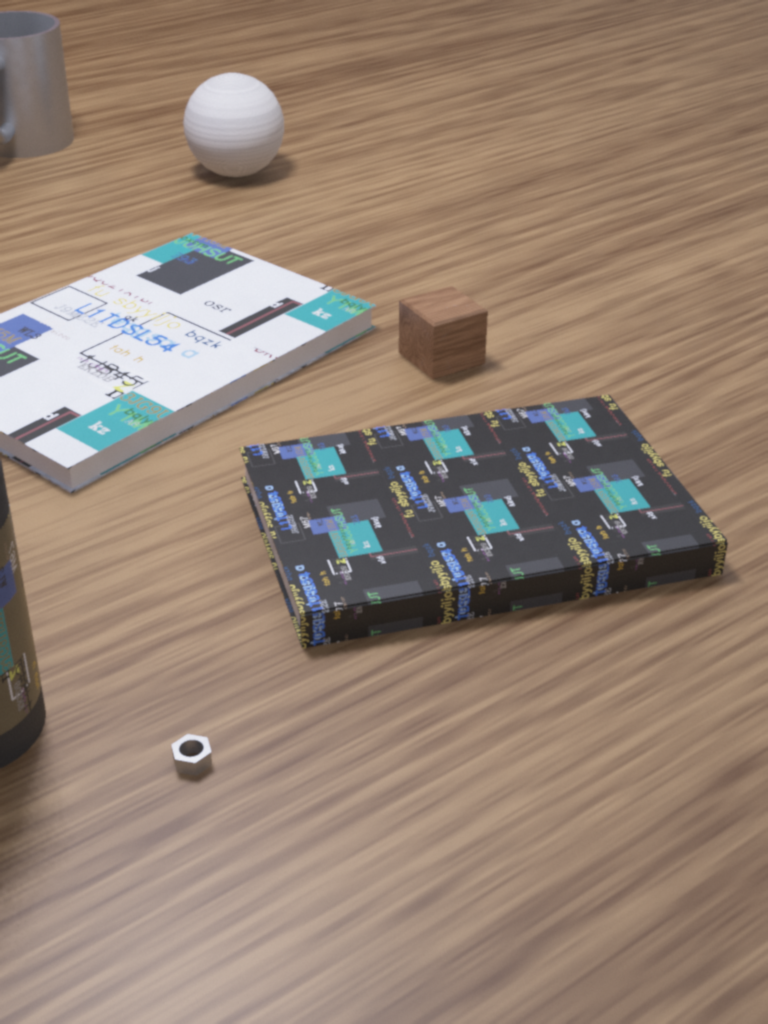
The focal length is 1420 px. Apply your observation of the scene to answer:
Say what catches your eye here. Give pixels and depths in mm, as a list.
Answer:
- book (471, 518): 603 mm
- ball (233, 125): 913 mm

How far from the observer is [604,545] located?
0.587 m

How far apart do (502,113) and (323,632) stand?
2.051 ft

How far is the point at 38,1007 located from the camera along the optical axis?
0.424 meters

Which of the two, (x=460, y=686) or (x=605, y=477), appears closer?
(x=460, y=686)

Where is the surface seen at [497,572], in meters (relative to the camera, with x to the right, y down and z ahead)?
(0.046, 0.024, 0.572)

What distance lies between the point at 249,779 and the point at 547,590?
0.151 meters

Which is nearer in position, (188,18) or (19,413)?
(19,413)

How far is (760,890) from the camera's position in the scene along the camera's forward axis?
0.462m

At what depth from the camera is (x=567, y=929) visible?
44.8 cm

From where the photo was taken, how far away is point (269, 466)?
2.083 ft

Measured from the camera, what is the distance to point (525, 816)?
0.487 m

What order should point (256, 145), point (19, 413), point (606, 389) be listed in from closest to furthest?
1. point (19, 413)
2. point (606, 389)
3. point (256, 145)

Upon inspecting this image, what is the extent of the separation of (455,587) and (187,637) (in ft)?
0.356

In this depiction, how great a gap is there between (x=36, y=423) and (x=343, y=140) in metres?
0.435

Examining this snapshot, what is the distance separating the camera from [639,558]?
22.91 inches

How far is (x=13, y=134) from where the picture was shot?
0.972 meters

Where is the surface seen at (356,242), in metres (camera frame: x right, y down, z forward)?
(-0.017, -0.166, 0.874)
